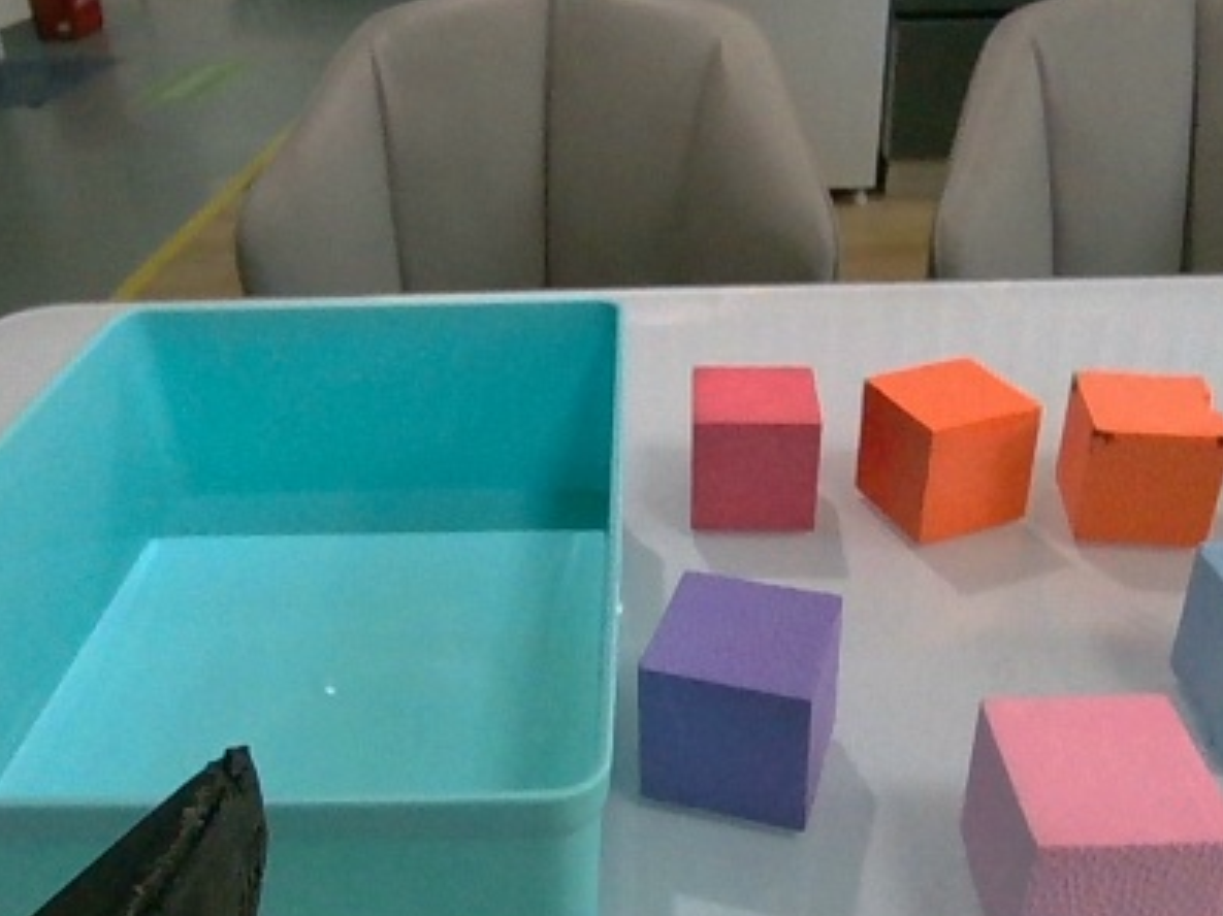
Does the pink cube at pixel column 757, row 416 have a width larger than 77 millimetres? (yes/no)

No

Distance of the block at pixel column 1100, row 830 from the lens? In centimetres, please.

33.8 centimetres

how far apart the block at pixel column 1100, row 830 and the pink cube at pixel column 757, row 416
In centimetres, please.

26.3 centimetres

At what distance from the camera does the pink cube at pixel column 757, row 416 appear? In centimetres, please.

55.8 centimetres

